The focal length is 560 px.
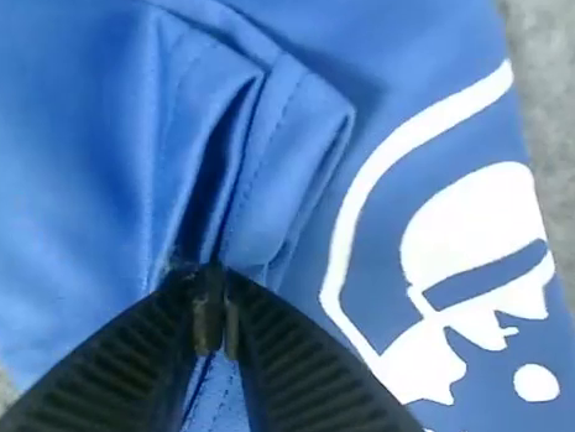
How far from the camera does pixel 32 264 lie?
129mm

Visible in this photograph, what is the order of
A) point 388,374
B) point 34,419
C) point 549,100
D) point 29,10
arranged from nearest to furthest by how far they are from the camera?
point 34,419 → point 29,10 → point 549,100 → point 388,374

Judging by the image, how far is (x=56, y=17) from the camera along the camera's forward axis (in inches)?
4.14

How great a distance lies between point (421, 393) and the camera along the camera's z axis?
147 mm

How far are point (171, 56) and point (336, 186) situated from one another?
45 millimetres

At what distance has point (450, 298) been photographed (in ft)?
0.445

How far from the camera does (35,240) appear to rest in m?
0.126

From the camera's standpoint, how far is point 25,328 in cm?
13.6

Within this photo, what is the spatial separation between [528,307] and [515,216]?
0.025 meters

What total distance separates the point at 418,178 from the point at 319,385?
0.166 ft

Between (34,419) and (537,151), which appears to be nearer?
(34,419)

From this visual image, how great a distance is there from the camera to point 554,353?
14.4cm

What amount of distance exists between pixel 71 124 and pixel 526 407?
0.131 metres

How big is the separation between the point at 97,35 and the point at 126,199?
0.036 meters

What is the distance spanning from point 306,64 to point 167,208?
4.3cm

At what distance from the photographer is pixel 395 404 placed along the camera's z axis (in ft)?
0.301

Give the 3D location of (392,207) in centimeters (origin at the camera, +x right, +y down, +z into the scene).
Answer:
(2.3, -0.2, 12.5)

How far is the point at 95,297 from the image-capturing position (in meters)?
0.133

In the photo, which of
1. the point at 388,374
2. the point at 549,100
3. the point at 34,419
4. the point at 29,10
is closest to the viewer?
the point at 34,419

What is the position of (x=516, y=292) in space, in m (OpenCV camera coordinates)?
(0.054, 0.018, 0.135)

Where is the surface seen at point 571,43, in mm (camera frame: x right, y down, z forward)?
(60, -36, 119)

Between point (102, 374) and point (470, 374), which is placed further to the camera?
point (470, 374)

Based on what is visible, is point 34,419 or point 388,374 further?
point 388,374
